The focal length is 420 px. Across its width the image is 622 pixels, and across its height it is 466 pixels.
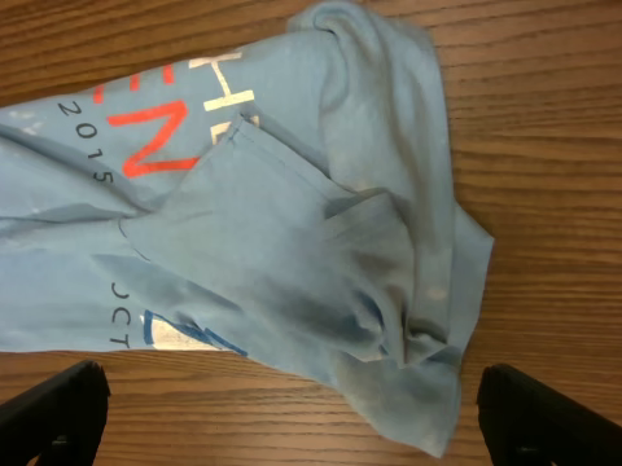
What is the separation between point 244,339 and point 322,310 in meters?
0.054

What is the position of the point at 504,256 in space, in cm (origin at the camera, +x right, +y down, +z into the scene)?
(11.1, 1.4, 24.6)

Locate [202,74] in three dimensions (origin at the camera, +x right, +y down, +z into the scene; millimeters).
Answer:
(-63, -92, 241)

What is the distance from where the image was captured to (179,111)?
9.81 inches

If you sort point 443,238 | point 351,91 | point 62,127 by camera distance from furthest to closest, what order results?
point 62,127, point 443,238, point 351,91

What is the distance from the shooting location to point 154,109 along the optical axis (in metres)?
0.250

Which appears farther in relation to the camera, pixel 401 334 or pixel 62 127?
pixel 62 127

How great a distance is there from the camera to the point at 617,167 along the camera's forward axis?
0.228 metres

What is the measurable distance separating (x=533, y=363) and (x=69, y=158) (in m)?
0.324

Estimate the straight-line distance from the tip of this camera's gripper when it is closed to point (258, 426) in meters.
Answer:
0.229

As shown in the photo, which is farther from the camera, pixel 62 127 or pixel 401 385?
pixel 62 127

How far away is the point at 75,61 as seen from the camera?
26.2cm

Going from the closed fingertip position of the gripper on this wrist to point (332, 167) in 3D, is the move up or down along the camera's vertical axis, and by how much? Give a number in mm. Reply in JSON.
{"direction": "up", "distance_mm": 70}

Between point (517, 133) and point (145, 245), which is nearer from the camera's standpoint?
point (517, 133)

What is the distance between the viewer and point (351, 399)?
25.1 cm

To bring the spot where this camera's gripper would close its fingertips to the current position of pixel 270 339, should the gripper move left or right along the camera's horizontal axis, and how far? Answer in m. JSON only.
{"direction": "left", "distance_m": 0.021}

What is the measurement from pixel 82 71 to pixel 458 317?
0.920 feet

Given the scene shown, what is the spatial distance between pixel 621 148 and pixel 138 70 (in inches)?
10.97

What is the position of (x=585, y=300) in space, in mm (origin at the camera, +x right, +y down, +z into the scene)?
(155, 39, 244)

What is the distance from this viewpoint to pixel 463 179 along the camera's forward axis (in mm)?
241

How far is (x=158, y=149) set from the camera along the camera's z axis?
0.259 m

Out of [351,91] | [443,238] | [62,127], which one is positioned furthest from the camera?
[62,127]

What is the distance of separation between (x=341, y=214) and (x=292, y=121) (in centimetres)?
6.2

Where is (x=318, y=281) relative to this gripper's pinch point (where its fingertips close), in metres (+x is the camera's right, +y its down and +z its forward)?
(0.008, -0.007, 0.145)

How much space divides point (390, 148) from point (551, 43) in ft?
0.321

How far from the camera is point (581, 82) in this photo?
0.729ft

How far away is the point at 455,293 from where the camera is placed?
25.0cm
